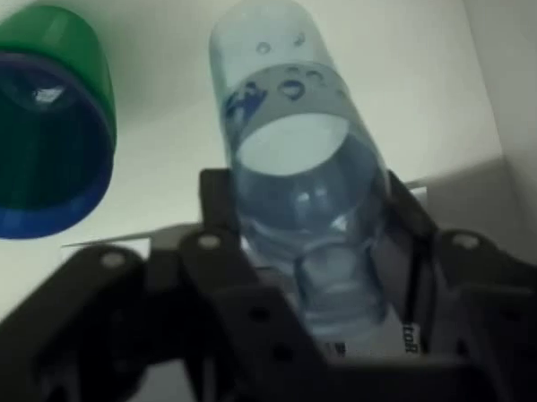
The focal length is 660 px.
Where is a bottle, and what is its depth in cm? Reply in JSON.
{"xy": [307, 166], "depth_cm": 14.7}
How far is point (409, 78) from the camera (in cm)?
33.3
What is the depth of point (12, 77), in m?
0.321
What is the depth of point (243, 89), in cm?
17.6
